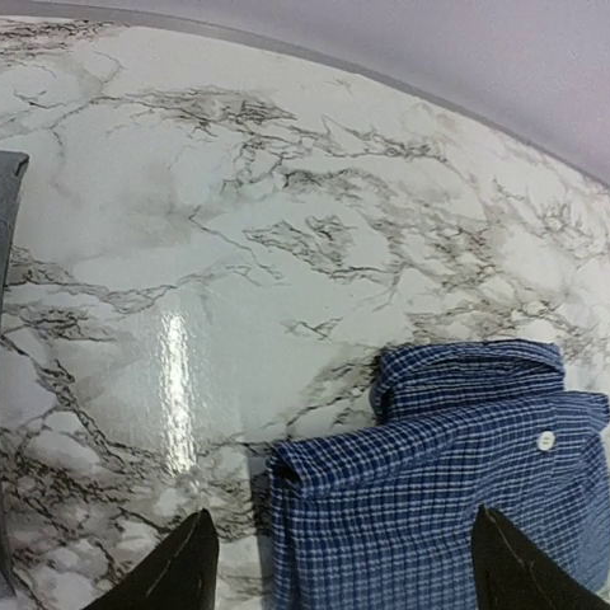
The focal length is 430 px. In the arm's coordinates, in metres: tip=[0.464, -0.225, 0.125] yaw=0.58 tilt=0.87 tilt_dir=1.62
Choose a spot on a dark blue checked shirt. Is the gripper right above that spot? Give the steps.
Dark blue checked shirt: at (374, 505)
Going straight down, the gripper lands at: (221, 485)
Offset right in the image ≈ 0.063 m
Offset up in the image ≈ -0.009 m
Image right, in the arm's axes = (cos(yaw), sin(yaw)) = (cos(0.58), sin(0.58)) = (0.836, 0.548)
Image up, in the arm's axes = (-sin(yaw), cos(yaw)) = (-0.548, 0.836)
Move = offset right × image right + offset up × image up = 0.063 × (0.836, 0.548) + (-0.009) × (-0.548, 0.836) = (0.058, 0.027) m
Goal = tip + move = (0.464, -0.225) + (0.058, 0.027) = (0.522, -0.198) m
Distance to move = √(0.058² + 0.027²) = 0.064 m
Lined up (within 0.02 m)? 0.064 ≥ 0.02, so no
